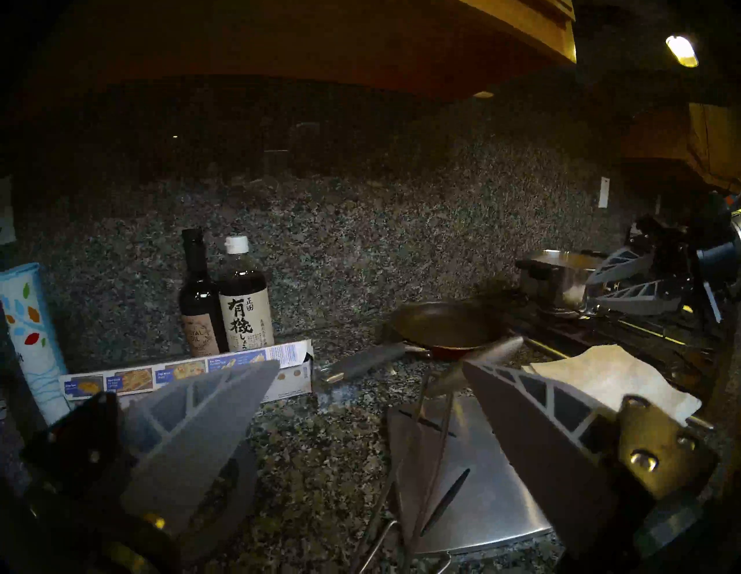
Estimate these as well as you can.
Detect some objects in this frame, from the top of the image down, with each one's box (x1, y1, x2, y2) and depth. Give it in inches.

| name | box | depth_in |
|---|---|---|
| dark glass bottle | [179, 228, 229, 357] | 15.1 |
| soy sauce bottle | [219, 236, 274, 351] | 14.7 |
| stainless steel pot | [516, 250, 607, 313] | 19.3 |
| black frying pan | [319, 301, 503, 383] | 20.3 |
| white cardboard box | [59, 339, 313, 403] | 14.1 |
| paper towel | [531, 345, 702, 426] | 13.0 |

